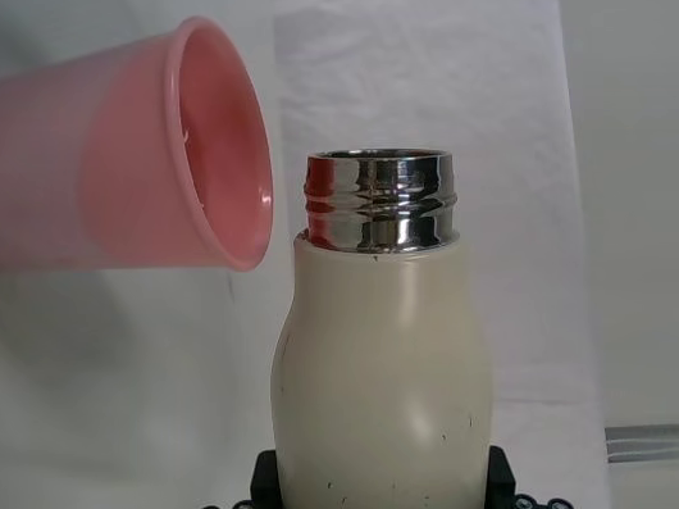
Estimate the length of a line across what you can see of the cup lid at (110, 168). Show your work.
True span ~ 5.5 cm
Edge pixels: (110, 49), (110, 267)
Apparent span = 267 - 49 = 218 px
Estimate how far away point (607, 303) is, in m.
0.759
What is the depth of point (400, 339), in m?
0.129
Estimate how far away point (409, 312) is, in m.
0.128
